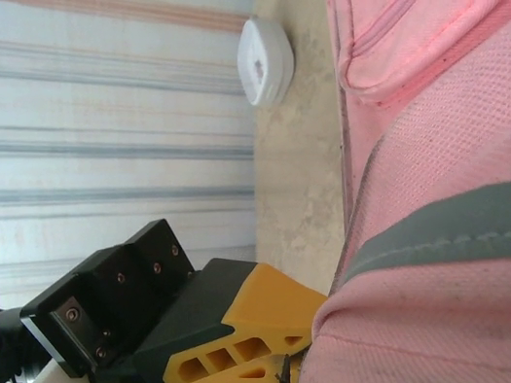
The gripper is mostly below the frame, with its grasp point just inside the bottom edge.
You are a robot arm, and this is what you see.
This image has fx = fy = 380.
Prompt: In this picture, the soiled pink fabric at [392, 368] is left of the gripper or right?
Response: right

